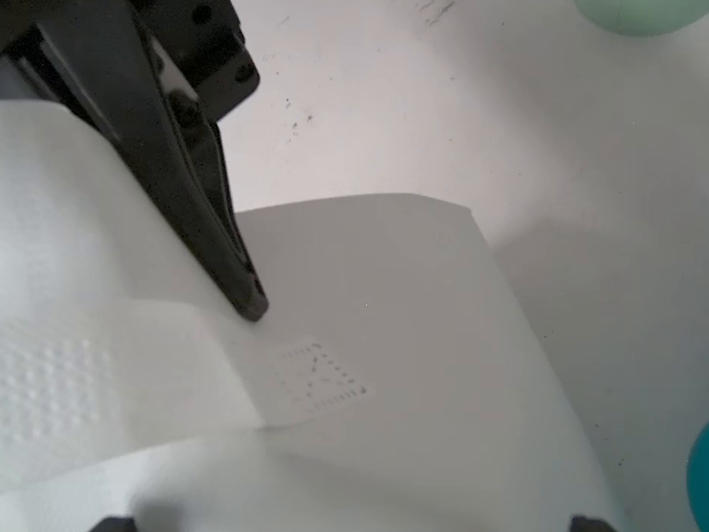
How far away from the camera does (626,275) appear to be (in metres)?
0.319

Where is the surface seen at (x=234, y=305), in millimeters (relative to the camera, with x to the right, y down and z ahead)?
(-29, 9, 121)

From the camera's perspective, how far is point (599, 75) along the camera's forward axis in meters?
0.356

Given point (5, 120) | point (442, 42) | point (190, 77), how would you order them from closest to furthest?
point (5, 120), point (190, 77), point (442, 42)

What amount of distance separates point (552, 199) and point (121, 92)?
0.299 m

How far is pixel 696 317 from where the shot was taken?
0.300 meters

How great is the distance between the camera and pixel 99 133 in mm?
115

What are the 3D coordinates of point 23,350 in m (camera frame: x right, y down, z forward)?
(-0.049, 0.012, 0.072)

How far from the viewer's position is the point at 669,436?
291 mm

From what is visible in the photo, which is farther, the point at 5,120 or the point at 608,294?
the point at 608,294

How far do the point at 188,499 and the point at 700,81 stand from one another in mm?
383

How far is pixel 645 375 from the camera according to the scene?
0.992 feet

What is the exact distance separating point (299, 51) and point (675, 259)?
340 millimetres

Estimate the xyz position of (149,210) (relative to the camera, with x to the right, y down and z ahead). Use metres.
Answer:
(-0.045, -0.011, 0.109)

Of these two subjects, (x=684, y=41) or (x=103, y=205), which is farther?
(x=684, y=41)

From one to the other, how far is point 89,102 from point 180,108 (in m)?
0.035

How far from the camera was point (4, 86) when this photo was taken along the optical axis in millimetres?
114

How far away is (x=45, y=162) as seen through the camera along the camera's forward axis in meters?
0.093

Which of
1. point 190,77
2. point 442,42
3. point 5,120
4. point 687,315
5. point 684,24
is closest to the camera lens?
point 5,120

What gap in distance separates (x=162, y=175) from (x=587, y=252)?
0.952ft

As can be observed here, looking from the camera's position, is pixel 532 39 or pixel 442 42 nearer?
pixel 532 39

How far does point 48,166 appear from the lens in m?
0.092

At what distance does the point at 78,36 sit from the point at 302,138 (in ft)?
1.055
